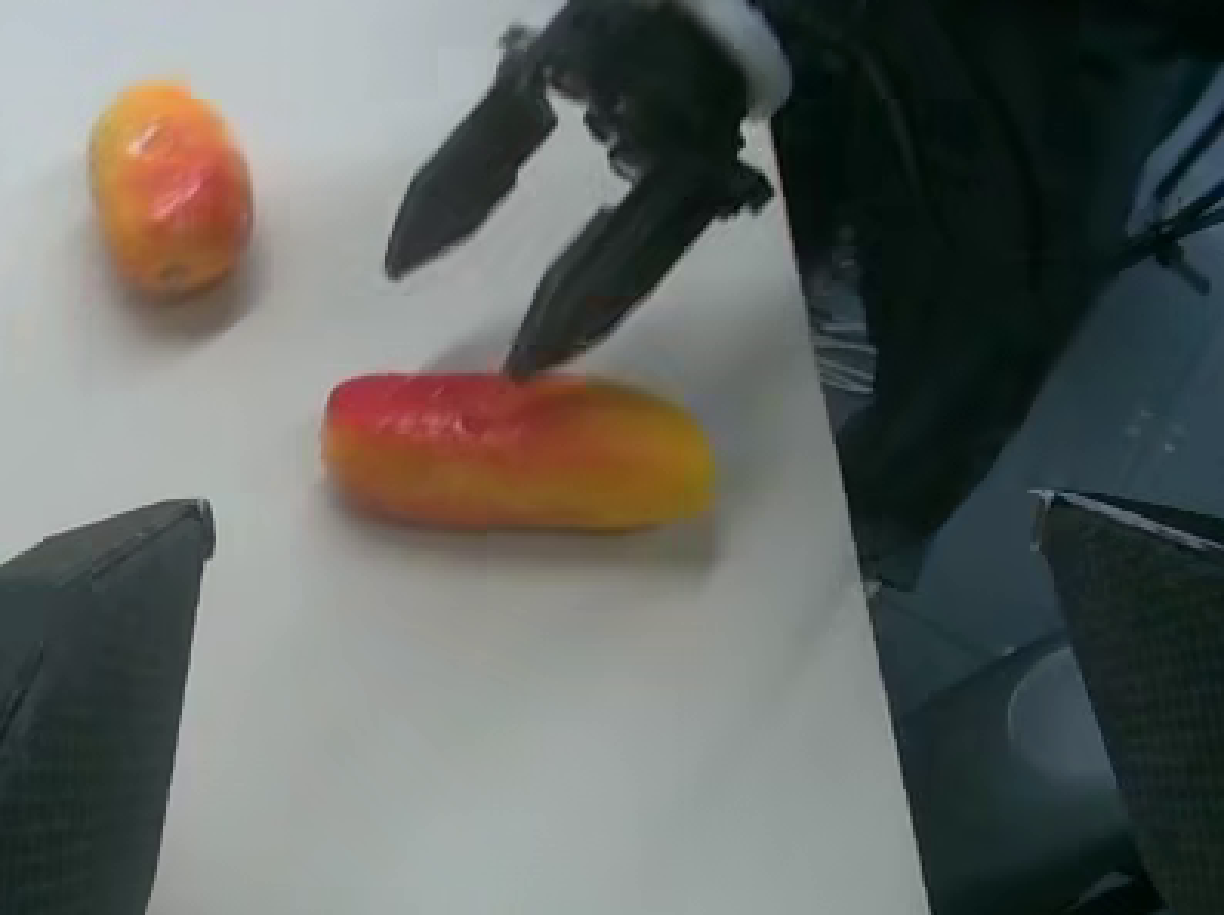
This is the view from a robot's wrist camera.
Tell me the actual length of the mango at (476, 451).
A) 110 mm
B) 171 mm
A) 110 mm
Is the mango at (476, 451)'s width under 20 mm?
A) No
B) Yes
A) No
